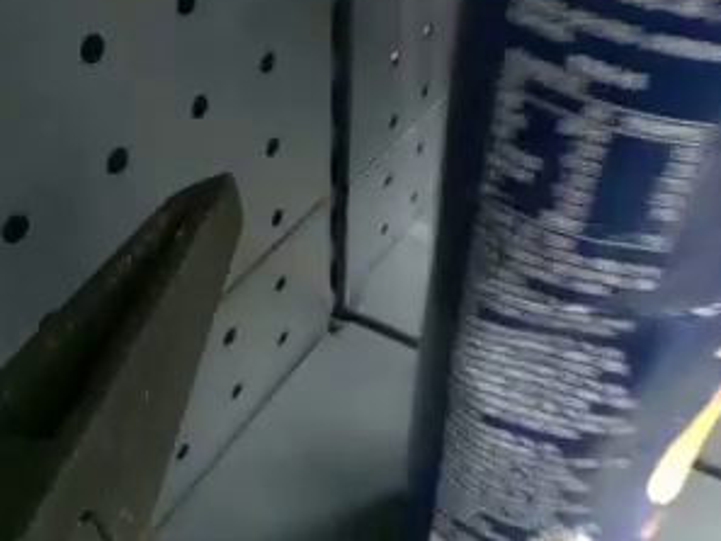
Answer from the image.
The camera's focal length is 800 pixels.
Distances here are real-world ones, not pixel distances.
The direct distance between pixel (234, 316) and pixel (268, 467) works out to 48 millimetres.
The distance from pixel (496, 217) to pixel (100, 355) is 58 millimetres.
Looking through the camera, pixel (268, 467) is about 239 millimetres away.
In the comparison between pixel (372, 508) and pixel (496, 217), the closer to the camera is pixel (496, 217).
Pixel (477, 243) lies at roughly 126 millimetres from the camera.
